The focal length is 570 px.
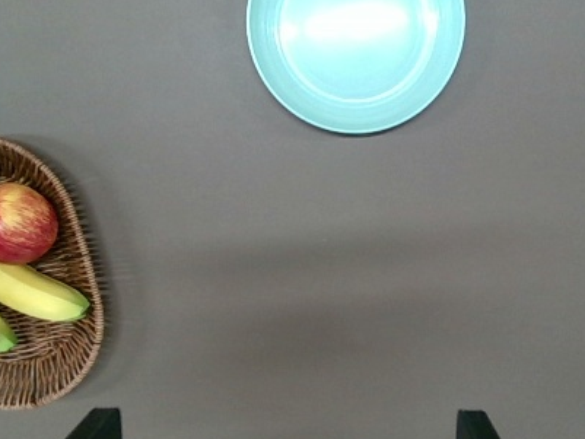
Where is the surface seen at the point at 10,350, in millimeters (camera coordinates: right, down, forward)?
(-290, 136, 603)

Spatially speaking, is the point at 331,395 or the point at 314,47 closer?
the point at 314,47

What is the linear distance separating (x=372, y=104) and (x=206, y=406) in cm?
35.6

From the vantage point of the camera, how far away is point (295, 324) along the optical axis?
58.2 cm

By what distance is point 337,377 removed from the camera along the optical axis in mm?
589

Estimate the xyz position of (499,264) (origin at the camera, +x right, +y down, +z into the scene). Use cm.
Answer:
(20.8, 4.5, 55.6)

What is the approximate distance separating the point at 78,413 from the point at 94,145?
28.6cm

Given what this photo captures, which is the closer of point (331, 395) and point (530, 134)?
point (530, 134)

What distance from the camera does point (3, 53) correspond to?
55.3cm

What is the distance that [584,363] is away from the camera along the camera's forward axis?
1.863 ft

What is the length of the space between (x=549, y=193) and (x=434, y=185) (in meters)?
0.114

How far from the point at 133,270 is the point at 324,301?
19.6 cm

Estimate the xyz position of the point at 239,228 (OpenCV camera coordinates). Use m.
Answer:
(-0.051, 0.008, 0.568)

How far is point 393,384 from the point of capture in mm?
586

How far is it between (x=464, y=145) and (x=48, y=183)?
0.397 meters

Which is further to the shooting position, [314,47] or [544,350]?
[544,350]

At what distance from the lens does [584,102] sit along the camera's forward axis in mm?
522

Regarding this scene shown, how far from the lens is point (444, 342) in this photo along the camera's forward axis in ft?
1.884

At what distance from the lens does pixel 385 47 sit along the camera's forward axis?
52.2 centimetres

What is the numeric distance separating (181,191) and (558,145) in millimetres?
370

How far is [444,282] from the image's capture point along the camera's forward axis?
56.3cm
